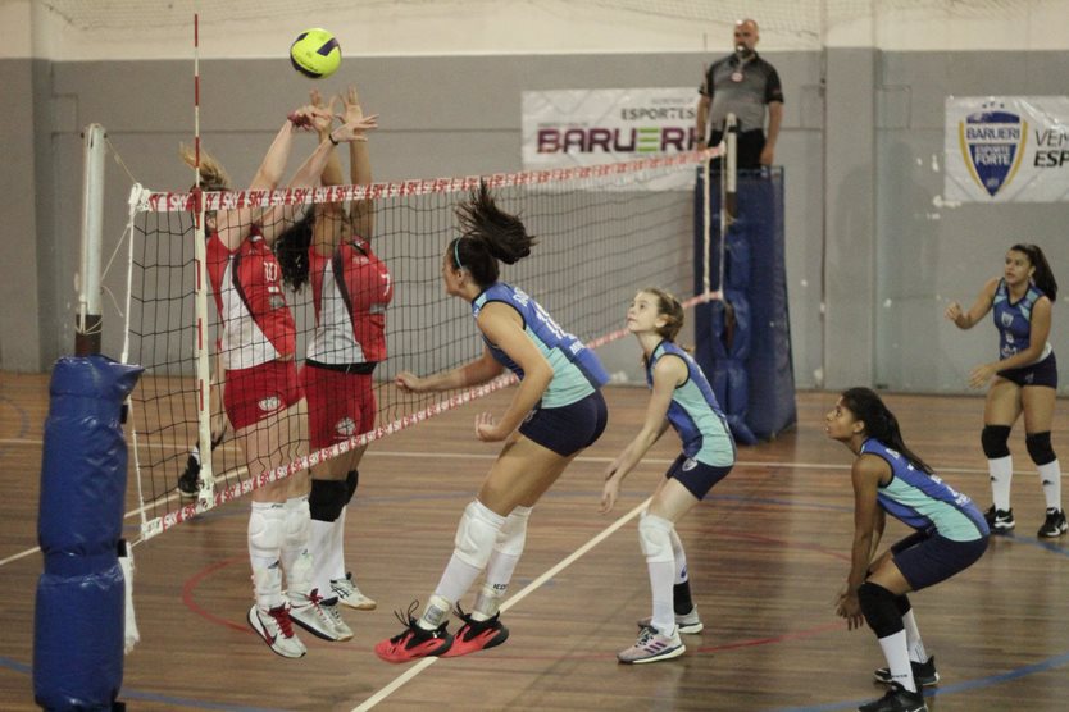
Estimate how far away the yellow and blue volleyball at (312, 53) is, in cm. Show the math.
Edge pixels: (289, 53), (341, 53)
Real span ≈ 21.8 cm
Span in pixels = 341 - 289 = 52 px
Focal length ≈ 2820 px
Distance = focal length · real span / span in pixels = 2820 · 21.8 / 52 = 1182.2 cm
